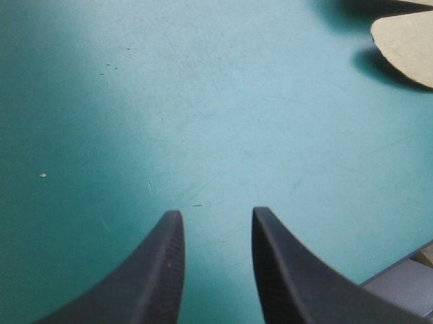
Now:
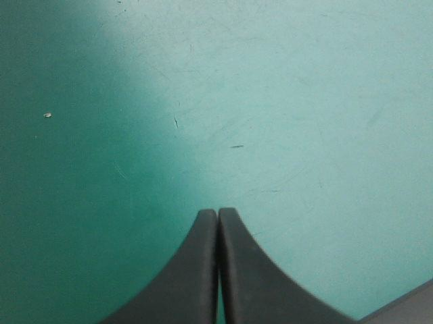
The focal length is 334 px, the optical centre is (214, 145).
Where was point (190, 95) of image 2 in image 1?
[161, 161]
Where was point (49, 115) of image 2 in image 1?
[44, 175]
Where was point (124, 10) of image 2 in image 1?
[107, 83]
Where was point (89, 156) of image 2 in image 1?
[80, 212]
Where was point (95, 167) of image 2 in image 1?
[85, 221]
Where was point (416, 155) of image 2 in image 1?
[322, 215]
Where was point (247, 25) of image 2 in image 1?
[207, 104]
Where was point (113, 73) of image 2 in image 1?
[98, 139]
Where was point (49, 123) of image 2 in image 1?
[44, 182]
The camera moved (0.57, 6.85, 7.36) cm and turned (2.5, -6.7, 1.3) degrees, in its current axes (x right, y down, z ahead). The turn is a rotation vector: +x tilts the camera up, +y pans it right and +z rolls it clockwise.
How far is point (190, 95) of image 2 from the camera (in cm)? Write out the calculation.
Same point in image 1: (161, 161)
Lens distortion: small
With the camera's turn undone = (161, 161) rotated by (-2.5, 6.7, -1.3) degrees = (201, 176)
Disparity in y = 176 - 95 = 81 px
Pixels from centre = 176 - 145 = 31 px
Depth = (focal length × move down - pixels from centre × move ahead) / disparity = (334 × 6.85 - 31 × 7.36) / 81 = (2287.9 - 228.16) / 81 = 2059.74 / 81 = 25.4 cm
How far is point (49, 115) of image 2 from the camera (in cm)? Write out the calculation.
Same point in image 1: (44, 175)
Lens distortion: small
With the camera's turn undone = (44, 175) rotated by (-2.5, 6.7, -1.3) degrees = (91, 191)
Disparity in y = 191 - 115 = 76 px
Pixels from centre = 191 - 145 = 46 px
Depth = (focal length × move down - pixels from centre × move ahead) / disparity = (334 × 6.85 - 46 × 7.36) / 76 = (2287.9 - 338.56) / 76 = 1949.34 / 76 = 25.6 cm
